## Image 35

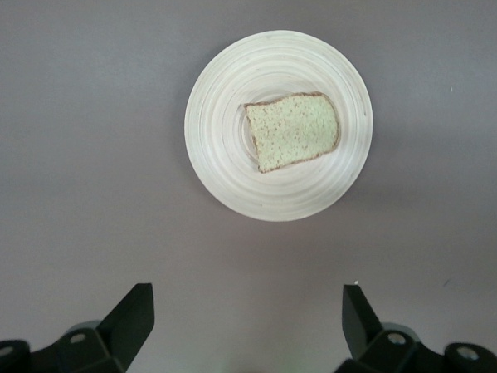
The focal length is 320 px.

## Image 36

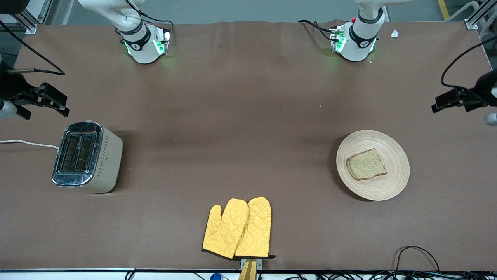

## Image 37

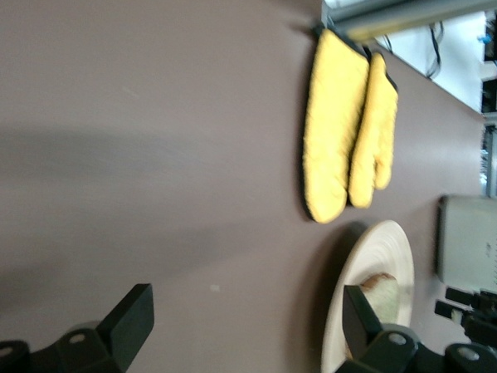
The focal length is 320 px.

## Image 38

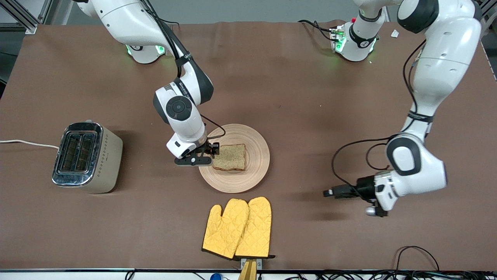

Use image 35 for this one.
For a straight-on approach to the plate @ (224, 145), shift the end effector 64 millimeters to the left and 90 millimeters up.
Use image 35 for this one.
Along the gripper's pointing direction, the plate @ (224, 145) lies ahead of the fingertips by 384 millimeters.
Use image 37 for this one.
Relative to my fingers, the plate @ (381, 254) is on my right.
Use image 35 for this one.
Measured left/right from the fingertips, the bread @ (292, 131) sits 49 millimeters to the right.
